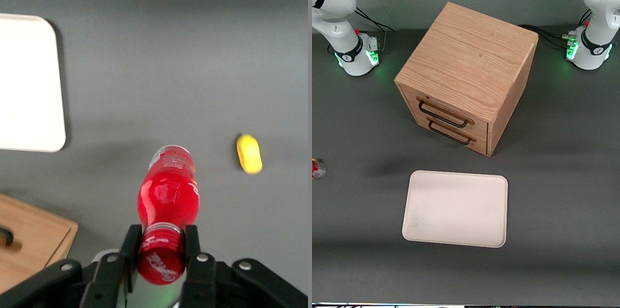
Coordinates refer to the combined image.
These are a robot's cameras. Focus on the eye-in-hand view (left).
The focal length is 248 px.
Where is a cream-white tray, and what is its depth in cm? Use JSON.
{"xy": [12, 77], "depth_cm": 49.8}
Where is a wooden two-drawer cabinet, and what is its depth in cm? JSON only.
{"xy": [6, 250], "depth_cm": 47.8}
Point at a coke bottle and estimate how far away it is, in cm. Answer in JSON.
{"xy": [167, 192], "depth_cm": 17.3}
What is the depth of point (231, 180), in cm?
58.5
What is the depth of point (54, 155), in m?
0.56
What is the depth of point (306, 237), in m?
0.65
